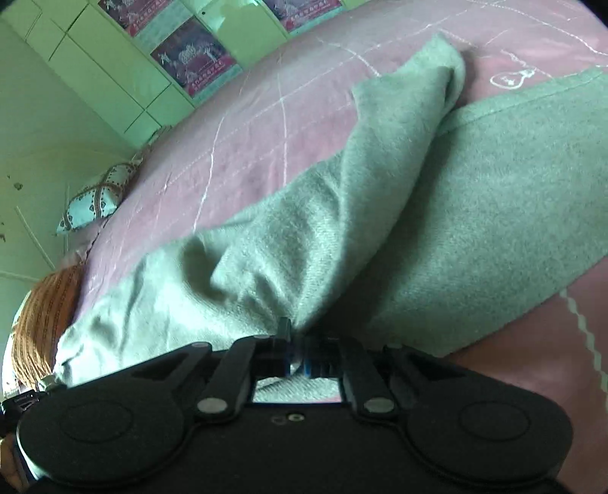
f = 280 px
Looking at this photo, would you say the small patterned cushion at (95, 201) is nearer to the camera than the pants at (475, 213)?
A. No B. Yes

A

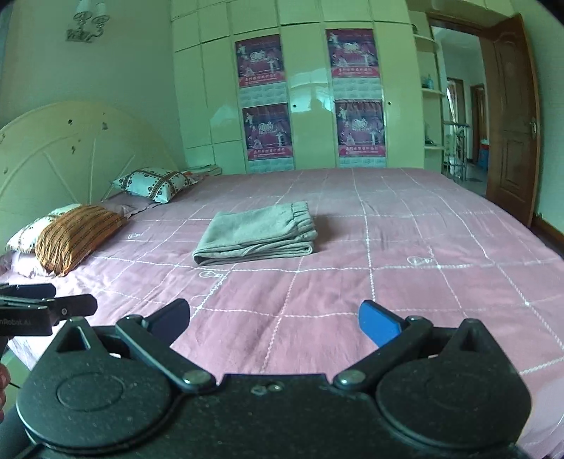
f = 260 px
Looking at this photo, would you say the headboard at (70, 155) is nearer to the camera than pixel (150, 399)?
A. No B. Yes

A

